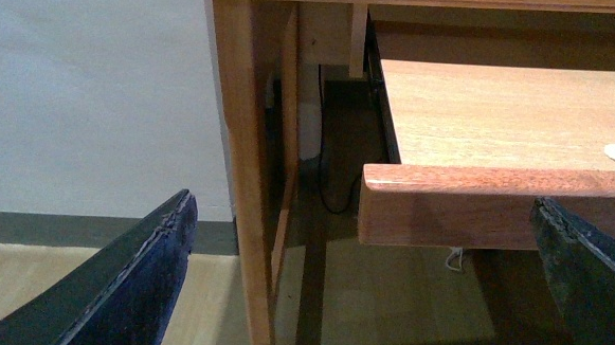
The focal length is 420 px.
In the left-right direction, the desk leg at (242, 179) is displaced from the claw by 10.7 centimeters left.
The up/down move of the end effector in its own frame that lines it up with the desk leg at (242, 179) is 24.3 centimeters down.
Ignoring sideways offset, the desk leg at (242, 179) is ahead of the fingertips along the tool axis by 32.4 centimeters.
